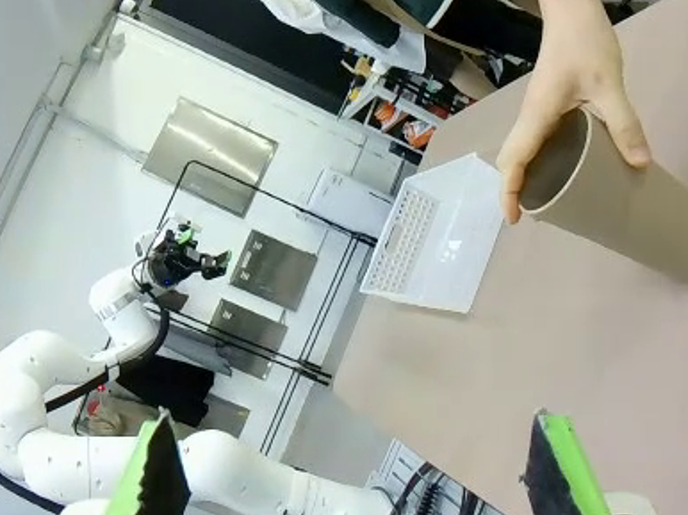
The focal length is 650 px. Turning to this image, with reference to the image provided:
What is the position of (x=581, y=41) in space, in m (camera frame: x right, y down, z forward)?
(0.164, -0.148, 0.409)

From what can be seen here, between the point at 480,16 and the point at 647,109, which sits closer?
the point at 647,109

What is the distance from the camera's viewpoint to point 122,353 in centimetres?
126.6

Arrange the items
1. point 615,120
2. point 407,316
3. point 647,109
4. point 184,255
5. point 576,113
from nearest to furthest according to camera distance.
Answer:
point 615,120, point 576,113, point 647,109, point 407,316, point 184,255

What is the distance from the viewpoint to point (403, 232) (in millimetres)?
1082

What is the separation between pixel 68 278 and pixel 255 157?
1504mm

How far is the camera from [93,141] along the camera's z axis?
408.2 centimetres

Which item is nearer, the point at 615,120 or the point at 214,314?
the point at 615,120

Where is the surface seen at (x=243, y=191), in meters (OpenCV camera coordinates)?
(-0.679, -0.443, 4.314)

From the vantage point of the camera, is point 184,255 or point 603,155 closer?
point 603,155

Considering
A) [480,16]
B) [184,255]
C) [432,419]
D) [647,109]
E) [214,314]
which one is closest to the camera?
[647,109]

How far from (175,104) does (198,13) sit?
72.0 centimetres

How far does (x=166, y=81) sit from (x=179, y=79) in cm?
8.8

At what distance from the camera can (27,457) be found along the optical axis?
2.909 feet

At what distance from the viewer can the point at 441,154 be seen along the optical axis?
1222 millimetres

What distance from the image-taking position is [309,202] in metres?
4.341

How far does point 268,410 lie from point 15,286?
1.893m

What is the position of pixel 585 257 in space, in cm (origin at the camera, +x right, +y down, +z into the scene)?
(24.8, 0.1, 63.3)

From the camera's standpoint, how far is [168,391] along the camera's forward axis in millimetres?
4013

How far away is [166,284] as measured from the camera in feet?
4.188

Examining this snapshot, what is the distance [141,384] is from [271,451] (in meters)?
0.986

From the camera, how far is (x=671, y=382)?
0.448 meters

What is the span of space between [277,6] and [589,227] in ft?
7.154
